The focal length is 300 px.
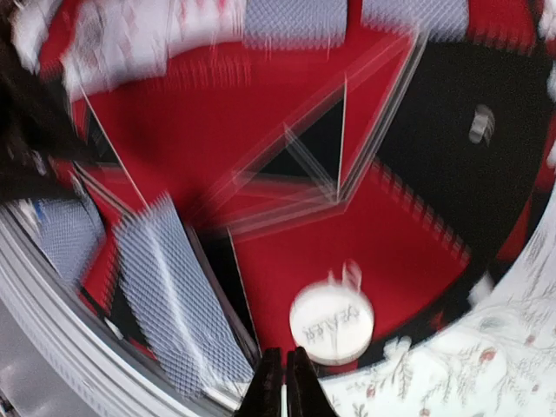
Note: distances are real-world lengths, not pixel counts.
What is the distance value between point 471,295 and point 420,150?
0.085 metres

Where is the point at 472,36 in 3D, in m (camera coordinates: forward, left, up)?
(0.122, -0.107, 0.095)

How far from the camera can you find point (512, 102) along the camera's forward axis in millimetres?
120

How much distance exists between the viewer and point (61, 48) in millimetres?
204

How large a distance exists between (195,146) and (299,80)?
2.81 inches

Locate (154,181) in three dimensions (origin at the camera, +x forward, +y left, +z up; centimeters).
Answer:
(18.0, 8.1, 1.7)

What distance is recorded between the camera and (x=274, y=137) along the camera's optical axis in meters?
0.157

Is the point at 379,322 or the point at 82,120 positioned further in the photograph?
the point at 82,120

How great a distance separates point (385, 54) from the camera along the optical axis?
13.7 centimetres

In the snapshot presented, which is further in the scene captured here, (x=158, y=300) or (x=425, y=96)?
(x=158, y=300)

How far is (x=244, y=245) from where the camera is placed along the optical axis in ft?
0.546

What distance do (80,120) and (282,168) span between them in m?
0.177

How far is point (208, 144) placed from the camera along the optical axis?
0.550 feet

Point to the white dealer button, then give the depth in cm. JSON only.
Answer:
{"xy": [331, 324], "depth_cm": 15.3}

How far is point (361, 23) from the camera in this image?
13.8cm

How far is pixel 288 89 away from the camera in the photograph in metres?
0.152

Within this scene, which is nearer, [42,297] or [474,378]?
[474,378]

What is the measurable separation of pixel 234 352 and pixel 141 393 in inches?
5.75
